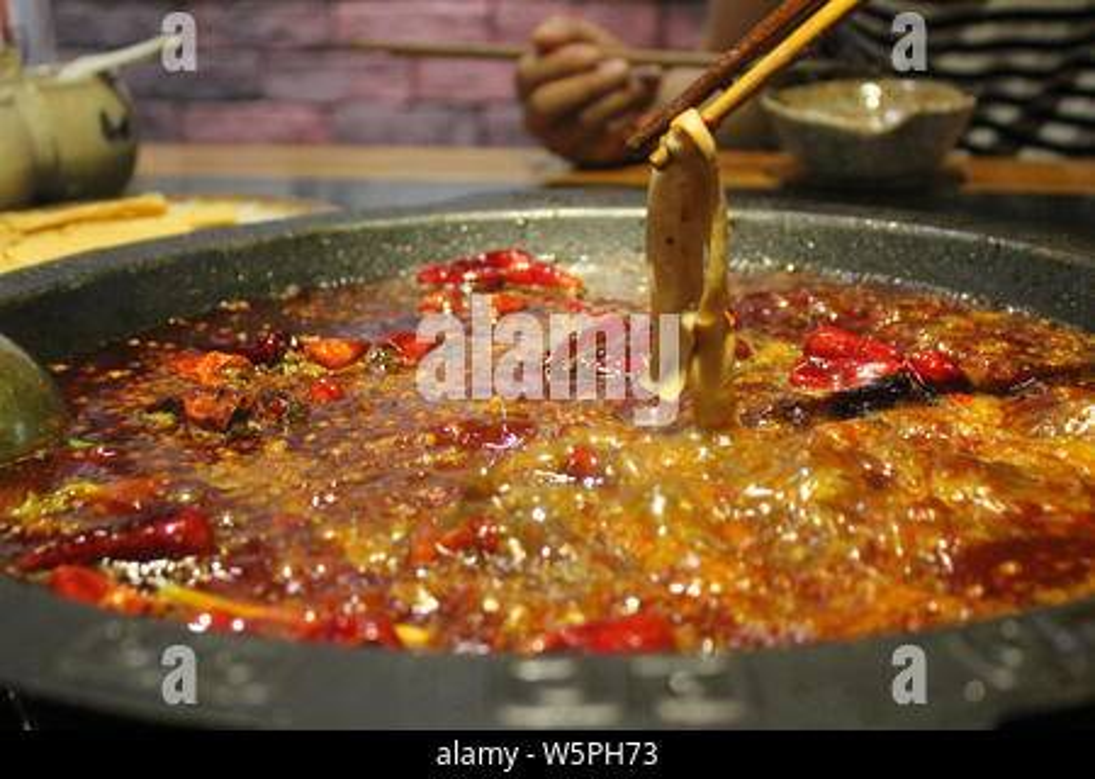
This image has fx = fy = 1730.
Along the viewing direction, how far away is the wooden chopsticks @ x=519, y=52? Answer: 40.7 inches
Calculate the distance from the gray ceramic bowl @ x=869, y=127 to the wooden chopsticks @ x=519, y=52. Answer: 8.7 inches
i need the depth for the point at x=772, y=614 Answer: 21.3 inches
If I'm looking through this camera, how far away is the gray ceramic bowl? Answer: 37.4 inches
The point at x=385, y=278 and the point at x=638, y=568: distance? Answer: 10.8 inches
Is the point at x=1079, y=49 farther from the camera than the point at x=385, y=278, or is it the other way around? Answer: the point at x=1079, y=49
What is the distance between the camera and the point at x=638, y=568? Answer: 21.9 inches
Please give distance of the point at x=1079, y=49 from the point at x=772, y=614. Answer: 27.1 inches
